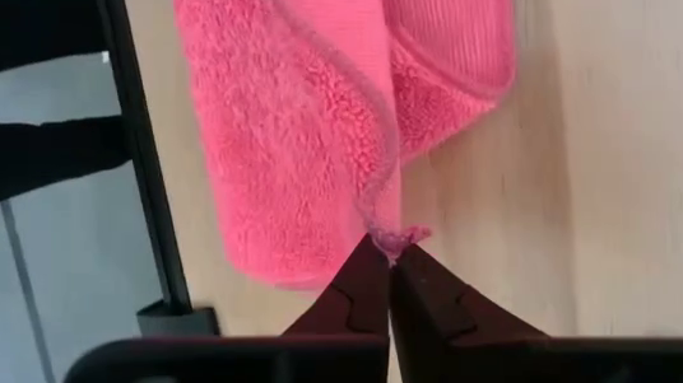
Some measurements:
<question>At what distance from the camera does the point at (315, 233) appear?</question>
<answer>~16.8 cm.</answer>
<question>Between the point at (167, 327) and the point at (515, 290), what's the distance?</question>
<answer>~18.4 cm.</answer>
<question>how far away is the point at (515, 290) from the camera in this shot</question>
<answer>~15.9 cm.</answer>
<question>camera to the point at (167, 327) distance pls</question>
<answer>~23.2 cm.</answer>
